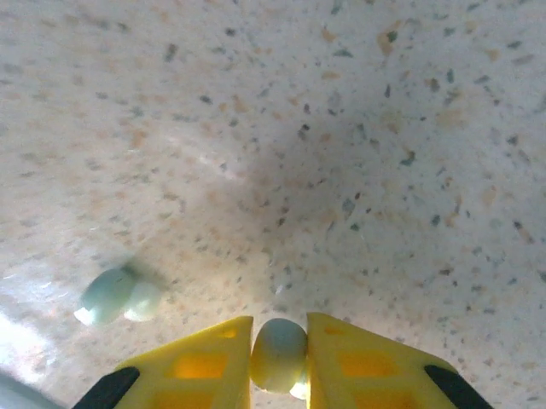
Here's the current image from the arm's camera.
Measured from the camera, the earbud seen at (x=279, y=351) is 82mm away.
The straight-line distance between the earbud seen at (x=279, y=351) and the speckled tabletop seen at (x=384, y=128) is 58mm.
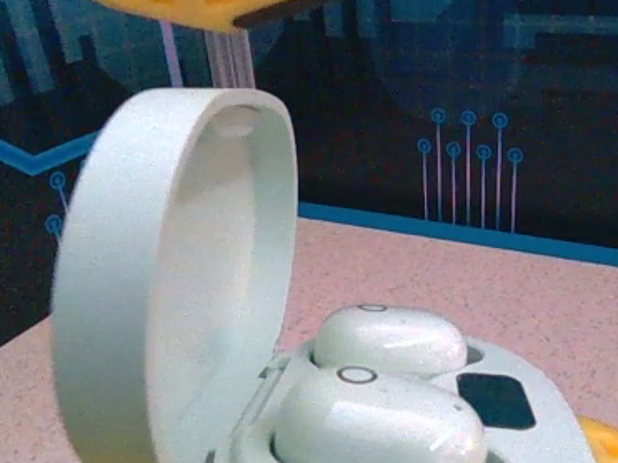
Measured from the camera, the surface at (x=25, y=320) is 665mm away.
The straight-line distance between the surface at (x=25, y=320) and the surface at (x=14, y=377) is 78mm.
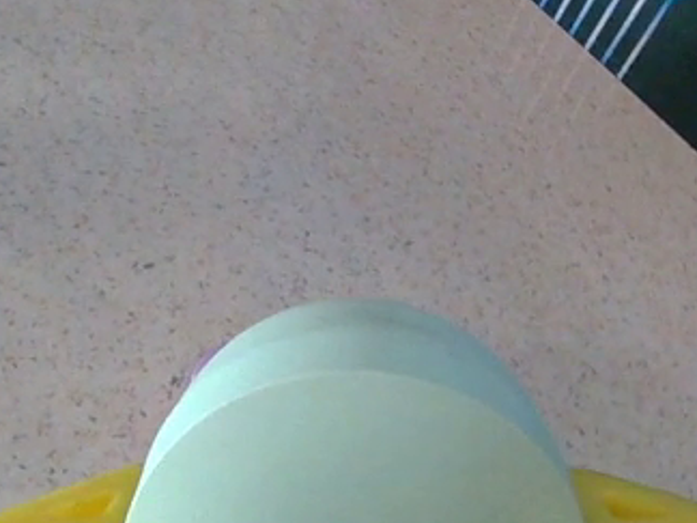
Measured from the camera, the surface at (x=233, y=250) is 429mm away.
The straight-line distance between the surface at (x=194, y=54) and the surface at (x=276, y=360) is 477mm.
